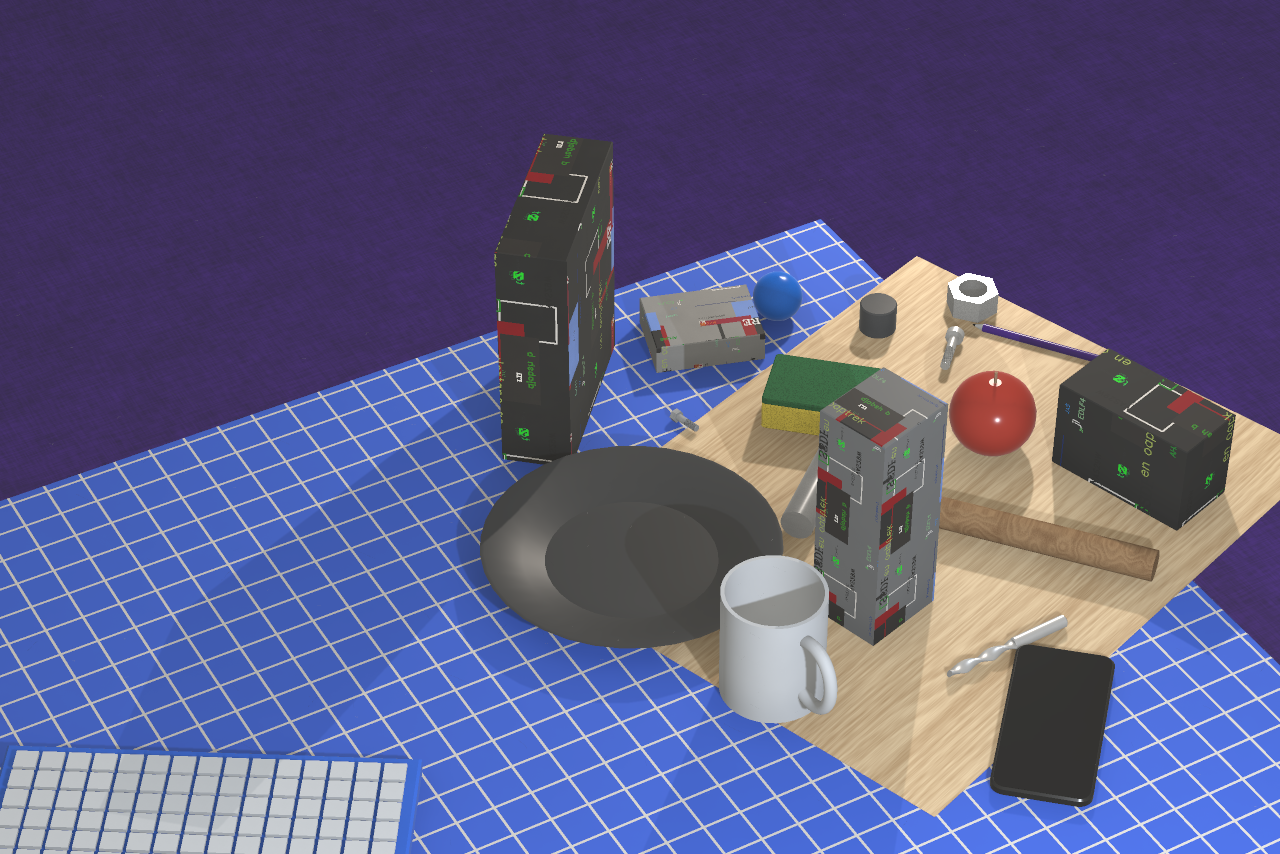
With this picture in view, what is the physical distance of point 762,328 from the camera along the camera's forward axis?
8.833ft

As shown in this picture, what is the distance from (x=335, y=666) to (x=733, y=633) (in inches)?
12.16

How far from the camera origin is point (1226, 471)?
2555 mm

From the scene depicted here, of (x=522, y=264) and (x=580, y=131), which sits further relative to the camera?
(x=580, y=131)

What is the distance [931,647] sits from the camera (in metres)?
2.436

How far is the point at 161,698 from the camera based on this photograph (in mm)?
2397

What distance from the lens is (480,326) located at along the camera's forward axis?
13.262 ft

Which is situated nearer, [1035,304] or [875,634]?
[875,634]

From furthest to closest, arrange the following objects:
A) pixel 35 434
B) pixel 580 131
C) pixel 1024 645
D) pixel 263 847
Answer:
pixel 580 131 → pixel 35 434 → pixel 1024 645 → pixel 263 847

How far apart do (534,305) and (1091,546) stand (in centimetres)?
46.6

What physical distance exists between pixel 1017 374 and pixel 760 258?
0.865ft

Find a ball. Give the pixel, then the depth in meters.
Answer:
(777,296), 2.715 meters

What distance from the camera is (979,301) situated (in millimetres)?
2730

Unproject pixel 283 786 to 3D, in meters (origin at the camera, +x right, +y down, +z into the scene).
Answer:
(-0.253, 0.256, 2.304)

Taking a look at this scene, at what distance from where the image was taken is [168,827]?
2.274m

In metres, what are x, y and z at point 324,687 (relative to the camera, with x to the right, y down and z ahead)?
(-0.234, 0.193, 2.406)

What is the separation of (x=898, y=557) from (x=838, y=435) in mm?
118

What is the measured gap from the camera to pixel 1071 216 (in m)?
4.217

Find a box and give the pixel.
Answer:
[879, 503]
